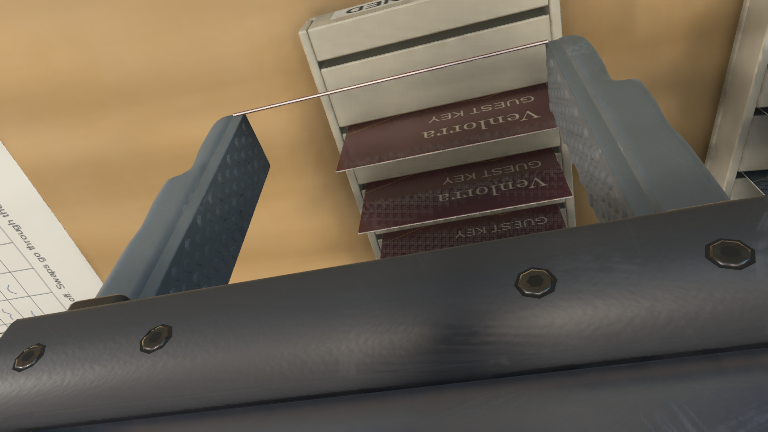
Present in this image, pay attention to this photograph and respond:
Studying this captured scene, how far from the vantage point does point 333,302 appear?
0.068 metres

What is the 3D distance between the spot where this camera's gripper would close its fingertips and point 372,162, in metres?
0.047

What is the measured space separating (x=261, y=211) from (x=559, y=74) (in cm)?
19.7

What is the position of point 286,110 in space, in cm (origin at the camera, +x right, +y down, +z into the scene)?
(-4.7, -5.0, 25.1)

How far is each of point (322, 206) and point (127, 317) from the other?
206 mm

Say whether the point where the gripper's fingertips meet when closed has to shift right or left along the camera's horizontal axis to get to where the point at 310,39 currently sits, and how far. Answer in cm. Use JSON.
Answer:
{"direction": "left", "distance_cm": 3.3}

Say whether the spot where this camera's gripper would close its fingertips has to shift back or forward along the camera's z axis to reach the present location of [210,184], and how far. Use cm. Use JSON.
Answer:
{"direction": "back", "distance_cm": 2.5}

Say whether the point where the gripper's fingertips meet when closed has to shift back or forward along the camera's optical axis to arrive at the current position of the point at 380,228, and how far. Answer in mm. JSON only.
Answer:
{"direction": "forward", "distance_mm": 62}

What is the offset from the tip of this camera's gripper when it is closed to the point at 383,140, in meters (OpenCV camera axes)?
(-0.003, 0.001, 0.058)

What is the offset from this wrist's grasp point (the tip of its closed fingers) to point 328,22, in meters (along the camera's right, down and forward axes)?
(-0.025, -0.045, 0.054)

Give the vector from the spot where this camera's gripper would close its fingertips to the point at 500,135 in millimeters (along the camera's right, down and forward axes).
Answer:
(39, 2, 36)

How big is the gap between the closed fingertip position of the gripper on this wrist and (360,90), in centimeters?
7.1

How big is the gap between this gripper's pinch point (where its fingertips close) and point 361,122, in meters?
0.077

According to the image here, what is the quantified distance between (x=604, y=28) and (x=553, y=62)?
11.0 cm

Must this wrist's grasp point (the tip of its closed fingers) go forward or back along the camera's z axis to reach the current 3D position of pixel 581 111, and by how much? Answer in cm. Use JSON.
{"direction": "back", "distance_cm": 4.4}

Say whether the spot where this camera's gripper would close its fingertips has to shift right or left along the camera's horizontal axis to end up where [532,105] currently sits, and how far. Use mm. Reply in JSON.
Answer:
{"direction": "right", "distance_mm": 54}

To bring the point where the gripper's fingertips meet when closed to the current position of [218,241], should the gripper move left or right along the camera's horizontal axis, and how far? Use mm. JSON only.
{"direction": "left", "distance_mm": 43}

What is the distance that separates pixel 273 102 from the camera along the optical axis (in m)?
0.249

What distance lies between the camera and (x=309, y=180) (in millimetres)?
273

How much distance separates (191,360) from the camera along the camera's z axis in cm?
6.7
